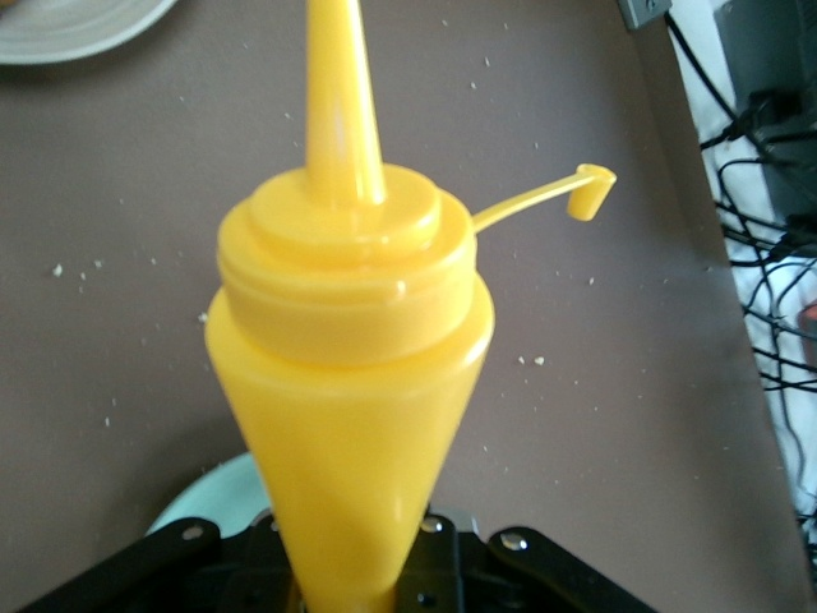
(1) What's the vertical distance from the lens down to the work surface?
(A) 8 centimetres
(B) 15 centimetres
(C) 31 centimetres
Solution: C
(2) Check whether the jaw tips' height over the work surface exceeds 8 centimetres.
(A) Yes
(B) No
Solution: A
